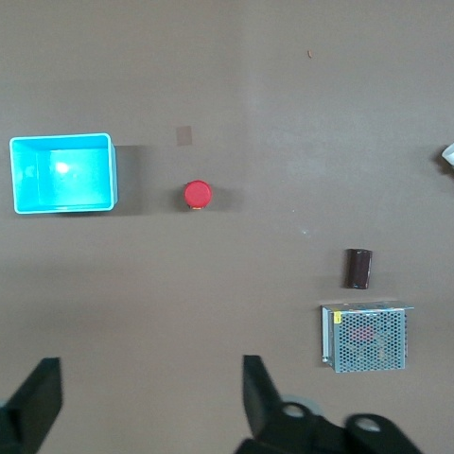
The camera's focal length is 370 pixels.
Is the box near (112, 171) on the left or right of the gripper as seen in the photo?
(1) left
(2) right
(1) left
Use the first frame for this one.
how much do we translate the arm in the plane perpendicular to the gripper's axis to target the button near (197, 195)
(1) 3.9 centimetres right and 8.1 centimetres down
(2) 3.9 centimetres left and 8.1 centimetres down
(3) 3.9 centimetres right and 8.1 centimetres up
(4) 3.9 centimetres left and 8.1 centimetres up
(3) 3.9 centimetres right and 8.1 centimetres up
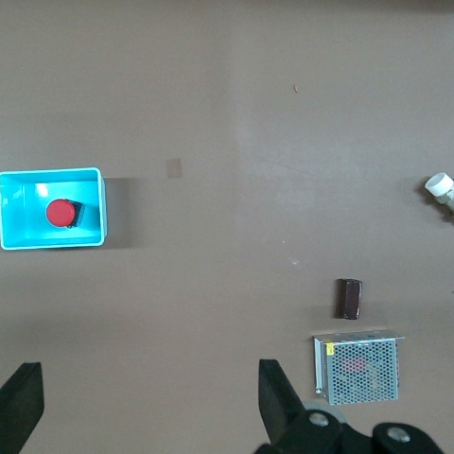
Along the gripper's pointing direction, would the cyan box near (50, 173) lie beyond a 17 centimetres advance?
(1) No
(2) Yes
(2) Yes
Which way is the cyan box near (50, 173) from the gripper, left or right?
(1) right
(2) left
(2) left
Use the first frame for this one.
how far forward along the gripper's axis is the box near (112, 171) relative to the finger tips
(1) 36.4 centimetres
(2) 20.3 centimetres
(1) 36.4 centimetres
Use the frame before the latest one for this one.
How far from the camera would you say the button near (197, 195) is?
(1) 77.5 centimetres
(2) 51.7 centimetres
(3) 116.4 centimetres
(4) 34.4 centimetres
(2) 51.7 centimetres
